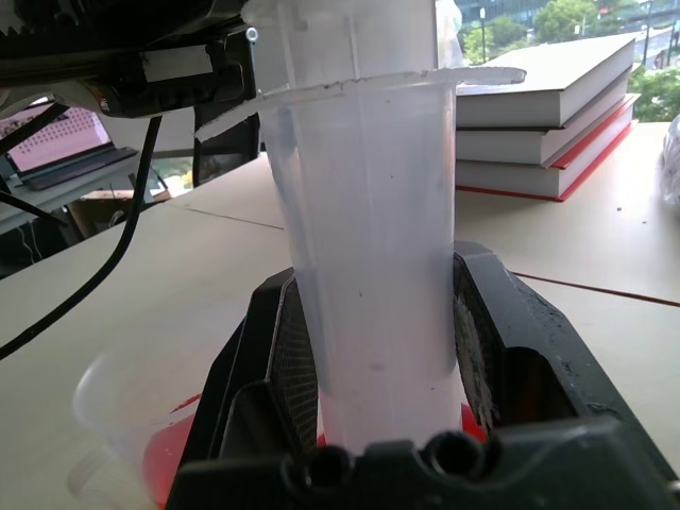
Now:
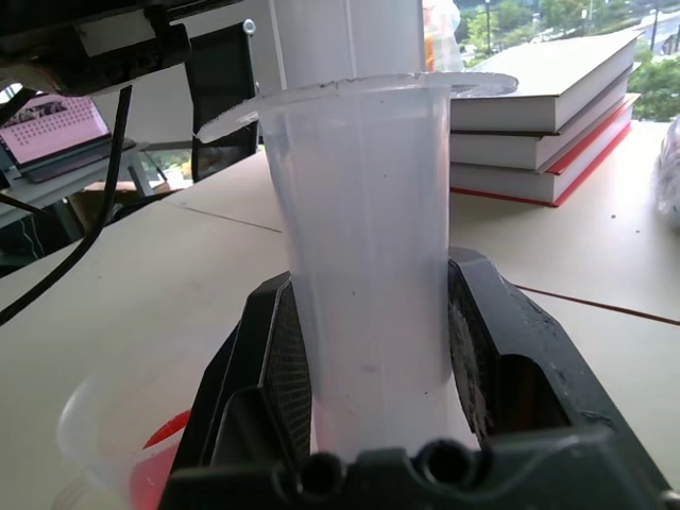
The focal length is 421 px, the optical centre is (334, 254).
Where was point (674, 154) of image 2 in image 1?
[676, 148]
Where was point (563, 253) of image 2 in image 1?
[569, 244]
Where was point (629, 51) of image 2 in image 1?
[628, 52]
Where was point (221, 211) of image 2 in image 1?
[225, 212]
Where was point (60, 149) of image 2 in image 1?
[61, 157]
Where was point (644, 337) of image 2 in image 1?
[655, 319]
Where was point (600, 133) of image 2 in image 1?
[603, 130]
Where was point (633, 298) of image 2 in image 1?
[642, 283]
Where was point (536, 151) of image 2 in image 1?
[540, 146]
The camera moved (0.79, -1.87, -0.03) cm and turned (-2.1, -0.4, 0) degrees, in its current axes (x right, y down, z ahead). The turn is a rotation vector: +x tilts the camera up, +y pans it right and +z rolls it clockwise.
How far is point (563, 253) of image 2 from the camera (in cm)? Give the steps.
Same point in image 1: (569, 244)
Lens distortion: small
With the camera's turn undone = (569, 244) rotated by (2.1, 0.4, 0) degrees = (573, 228)
Disparity in y = 228 - 253 = -25 px
Pixels from centre = 228 - 254 = -26 px
Depth = (focal length * move down - pixels from centre * move ahead) / disparity = (421 * (-1.87) - (-26) * (-0.03)) / (-25) = (-787.27 - 0.78) / (-25) = -788.05 / (-25) = 31.5 cm
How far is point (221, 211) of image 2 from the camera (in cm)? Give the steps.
Same point in image 1: (225, 212)
Lens distortion: small
With the camera's turn undone = (225, 212) rotated by (2.1, 0.4, 0) degrees = (228, 196)
Disparity in y = 196 - 211 = -15 px
Pixels from centre = 196 - 254 = -58 px
Depth = (focal length * move down - pixels from centre * move ahead) / disparity = (421 * (-1.87) - (-58) * (-0.03)) / (-15) = (-787.27 - 1.74) / (-15) = -789.01 / (-15) = 52.6 cm
